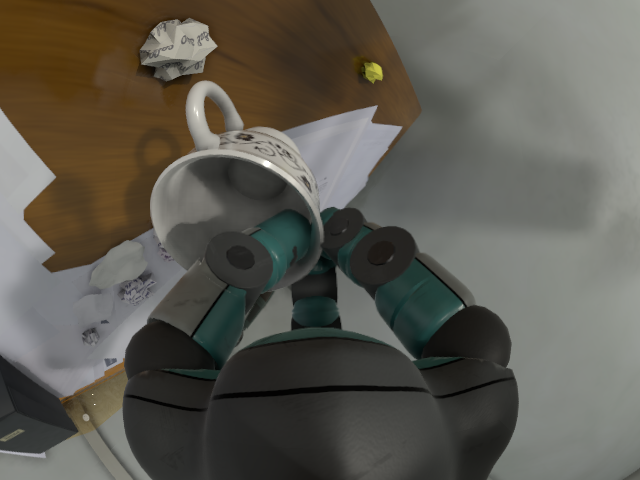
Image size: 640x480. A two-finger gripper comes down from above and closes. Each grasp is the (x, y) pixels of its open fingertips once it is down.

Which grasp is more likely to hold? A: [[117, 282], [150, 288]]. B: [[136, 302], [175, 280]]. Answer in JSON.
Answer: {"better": "A", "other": "misses"}

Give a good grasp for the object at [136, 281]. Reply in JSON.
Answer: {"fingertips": [[109, 299], [161, 269]]}

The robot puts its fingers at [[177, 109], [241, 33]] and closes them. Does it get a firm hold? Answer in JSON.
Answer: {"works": false, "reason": "slips"}

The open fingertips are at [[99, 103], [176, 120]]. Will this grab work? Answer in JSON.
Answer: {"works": false, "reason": "misses"}

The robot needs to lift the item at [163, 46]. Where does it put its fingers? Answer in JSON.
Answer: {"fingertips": [[143, 93], [213, 5]]}

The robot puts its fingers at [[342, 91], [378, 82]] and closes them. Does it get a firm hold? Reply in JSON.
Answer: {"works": false, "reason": "misses"}

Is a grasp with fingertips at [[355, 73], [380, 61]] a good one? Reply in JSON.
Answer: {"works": true}

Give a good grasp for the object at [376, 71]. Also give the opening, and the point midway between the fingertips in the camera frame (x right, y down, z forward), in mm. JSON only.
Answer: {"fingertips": [[357, 84], [377, 54]], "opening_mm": 42, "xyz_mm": [51, -183, 242]}

